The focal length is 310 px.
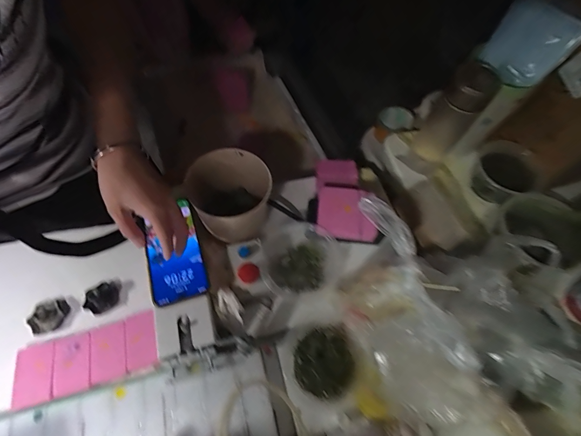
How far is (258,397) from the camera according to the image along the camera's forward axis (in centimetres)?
39.3

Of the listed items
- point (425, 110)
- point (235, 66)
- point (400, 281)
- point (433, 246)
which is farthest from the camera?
point (235, 66)

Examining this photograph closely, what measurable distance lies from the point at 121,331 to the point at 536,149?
753 mm

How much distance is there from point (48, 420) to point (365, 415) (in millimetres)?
398

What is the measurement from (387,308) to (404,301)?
29 millimetres

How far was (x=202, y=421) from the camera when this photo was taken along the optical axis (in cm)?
38.0

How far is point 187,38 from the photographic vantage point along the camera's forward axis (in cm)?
78.8

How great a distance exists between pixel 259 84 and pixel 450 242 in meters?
0.60

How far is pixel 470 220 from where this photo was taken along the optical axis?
0.54 metres

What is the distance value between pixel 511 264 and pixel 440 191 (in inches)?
7.12

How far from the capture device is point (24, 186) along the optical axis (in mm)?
307

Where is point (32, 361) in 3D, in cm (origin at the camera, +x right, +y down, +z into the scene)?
(-33.2, 18.5, 39.5)

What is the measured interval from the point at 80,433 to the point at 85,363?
0.08m

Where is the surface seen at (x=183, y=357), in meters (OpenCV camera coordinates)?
(-0.138, 0.181, 0.398)

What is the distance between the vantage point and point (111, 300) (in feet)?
1.47

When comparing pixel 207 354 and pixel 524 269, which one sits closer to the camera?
pixel 207 354

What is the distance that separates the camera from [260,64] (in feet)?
2.76

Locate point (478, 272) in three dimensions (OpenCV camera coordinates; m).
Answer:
(0.227, 0.066, 0.370)

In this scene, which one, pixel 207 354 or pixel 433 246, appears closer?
pixel 207 354

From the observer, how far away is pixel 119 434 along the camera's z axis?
0.38 m

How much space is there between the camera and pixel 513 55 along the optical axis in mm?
553

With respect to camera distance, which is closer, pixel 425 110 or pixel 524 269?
pixel 524 269

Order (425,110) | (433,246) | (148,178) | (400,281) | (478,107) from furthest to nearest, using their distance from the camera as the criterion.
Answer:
(425,110), (433,246), (478,107), (400,281), (148,178)
